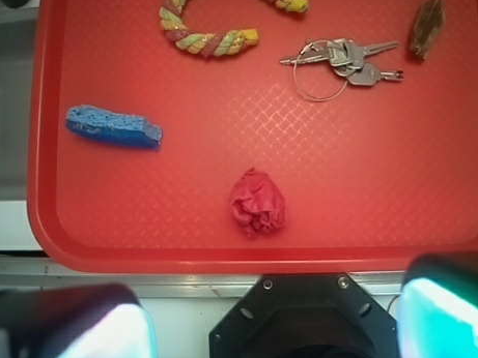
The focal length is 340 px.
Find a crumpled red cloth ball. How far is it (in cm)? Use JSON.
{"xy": [258, 202], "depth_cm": 24.0}
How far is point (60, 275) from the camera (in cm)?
27.3
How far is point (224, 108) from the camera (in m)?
0.285
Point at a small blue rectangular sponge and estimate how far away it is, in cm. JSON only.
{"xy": [113, 126], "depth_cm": 25.4}
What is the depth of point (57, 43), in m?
0.281
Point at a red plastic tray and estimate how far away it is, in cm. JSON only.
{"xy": [277, 260], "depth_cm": 26.9}
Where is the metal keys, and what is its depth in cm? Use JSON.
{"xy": [343, 59], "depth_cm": 28.4}
